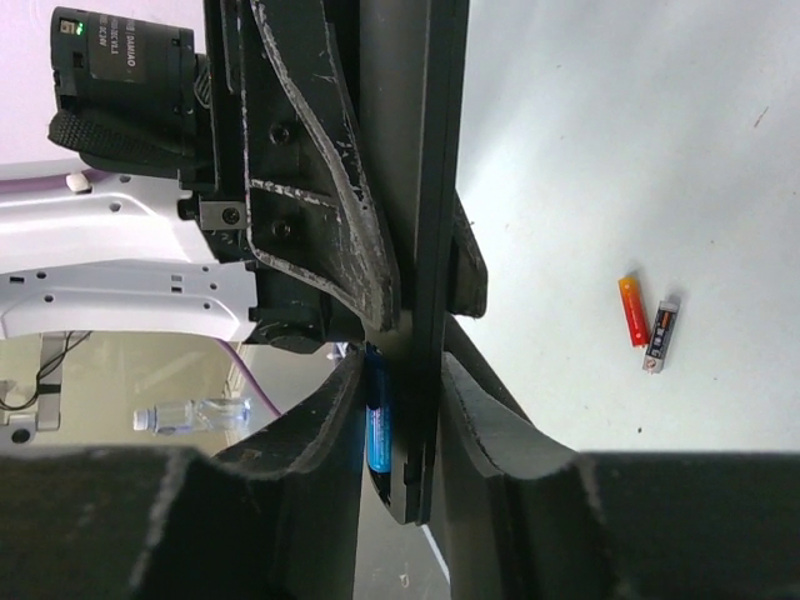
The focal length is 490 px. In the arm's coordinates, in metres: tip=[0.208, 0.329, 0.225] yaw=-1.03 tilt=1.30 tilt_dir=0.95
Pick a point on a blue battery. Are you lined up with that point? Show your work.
Blue battery: pixel (379, 400)
Where the gripper would land, going straight down: (713, 375)
Offset right in the image: about 0.008 m (measured in the arm's xy plane; from this camera angle, the point appears left of the landing spot)
Offset up in the image: about -0.013 m
Image right, in the arm's axes = (cos(yaw), sin(yaw)) = (cos(-1.03), sin(-1.03)) = (0.515, -0.857)
Image up, in the arm's axes = (-sin(yaw), cos(yaw)) = (0.857, 0.515)
Move = offset right * image right + offset up * image up = 0.008 * (0.515, -0.857) + (-0.013) * (0.857, 0.515) = (-0.007, -0.014) m
Goal = tip + move = (0.208, 0.329) + (-0.007, -0.014) = (0.201, 0.315) m
Length of the move = sqrt((-0.007)^2 + (-0.014)^2) = 0.016 m
Lined up (within 0.02 m)? 0.016 < 0.02, so yes
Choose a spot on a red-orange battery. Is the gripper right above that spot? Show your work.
Red-orange battery: pixel (629, 286)
Where the gripper would land, going straight down: (713, 375)
Offset right in the image: about -0.037 m
Offset up in the image: about 0.056 m
Image right, in the arm's axes = (cos(yaw), sin(yaw)) = (cos(-1.03), sin(-1.03)) = (0.515, -0.857)
Image up, in the arm's axes = (-sin(yaw), cos(yaw)) = (0.857, 0.515)
Move = offset right * image right + offset up * image up = -0.037 * (0.515, -0.857) + 0.056 * (0.857, 0.515) = (0.029, 0.061) m
Goal = tip + move = (0.208, 0.329) + (0.029, 0.061) = (0.237, 0.390) m
Length of the move = sqrt(0.029^2 + 0.061^2) = 0.068 m
Lined up (within 0.02 m)? 0.068 >= 0.02, so no
